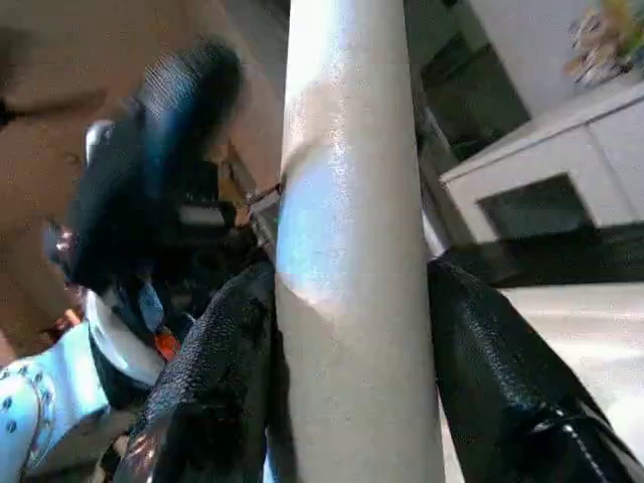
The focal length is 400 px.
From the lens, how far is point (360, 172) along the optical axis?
98 millimetres

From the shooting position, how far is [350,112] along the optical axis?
102 mm

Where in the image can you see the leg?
(352, 253)
